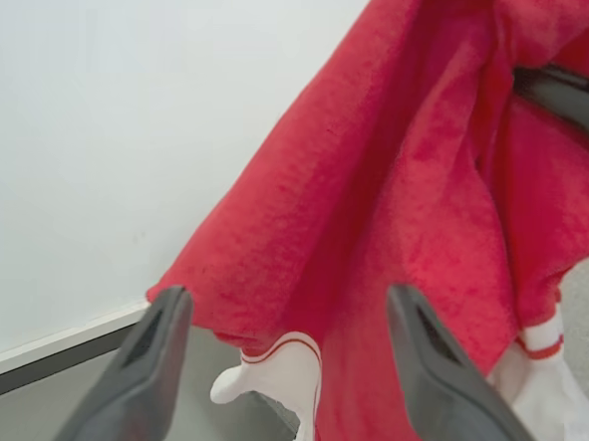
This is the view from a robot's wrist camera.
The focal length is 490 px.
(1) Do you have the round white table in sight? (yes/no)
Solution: no
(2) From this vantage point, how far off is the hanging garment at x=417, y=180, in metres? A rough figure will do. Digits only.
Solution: 0.15
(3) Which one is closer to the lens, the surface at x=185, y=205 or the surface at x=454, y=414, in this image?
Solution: surface at x=454, y=414
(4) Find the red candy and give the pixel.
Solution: red candy not found
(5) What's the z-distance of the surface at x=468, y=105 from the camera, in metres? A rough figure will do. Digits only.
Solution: 0.15
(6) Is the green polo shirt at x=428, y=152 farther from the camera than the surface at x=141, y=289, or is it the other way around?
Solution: not found
